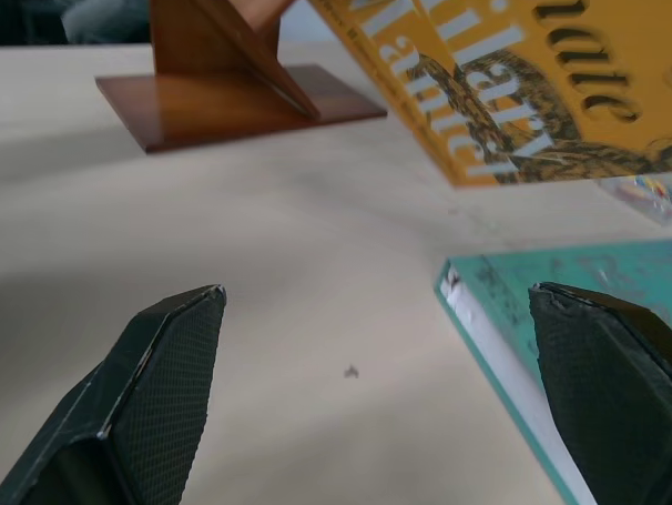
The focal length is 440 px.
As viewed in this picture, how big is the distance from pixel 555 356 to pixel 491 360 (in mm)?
193

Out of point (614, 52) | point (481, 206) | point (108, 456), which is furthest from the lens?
point (481, 206)

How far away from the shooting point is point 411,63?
0.258m

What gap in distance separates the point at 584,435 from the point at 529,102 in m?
0.197

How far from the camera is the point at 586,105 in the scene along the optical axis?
0.690ft

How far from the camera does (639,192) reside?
463 millimetres

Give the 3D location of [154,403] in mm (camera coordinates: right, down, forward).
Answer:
(-27, 23, 65)

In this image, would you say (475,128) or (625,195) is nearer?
(475,128)

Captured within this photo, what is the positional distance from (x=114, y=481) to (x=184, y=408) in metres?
0.019

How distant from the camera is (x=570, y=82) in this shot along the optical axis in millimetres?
207

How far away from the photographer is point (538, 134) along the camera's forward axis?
240 millimetres

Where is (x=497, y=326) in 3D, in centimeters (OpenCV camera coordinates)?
(9.7, 4.5, 26.3)

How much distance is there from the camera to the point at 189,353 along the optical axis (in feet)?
0.260

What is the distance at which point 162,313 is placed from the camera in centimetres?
7.7

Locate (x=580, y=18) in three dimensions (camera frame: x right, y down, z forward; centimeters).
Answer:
(10.5, -10.0, 18.4)

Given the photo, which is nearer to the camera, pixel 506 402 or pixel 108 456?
pixel 108 456

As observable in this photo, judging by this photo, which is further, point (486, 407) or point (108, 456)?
point (486, 407)

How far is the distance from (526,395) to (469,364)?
39 millimetres

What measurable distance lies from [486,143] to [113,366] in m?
0.257

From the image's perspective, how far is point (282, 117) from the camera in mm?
482

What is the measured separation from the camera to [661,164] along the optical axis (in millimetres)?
207

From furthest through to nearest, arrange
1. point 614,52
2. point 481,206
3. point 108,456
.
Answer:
point 481,206, point 614,52, point 108,456

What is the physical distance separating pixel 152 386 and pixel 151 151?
1.252 feet
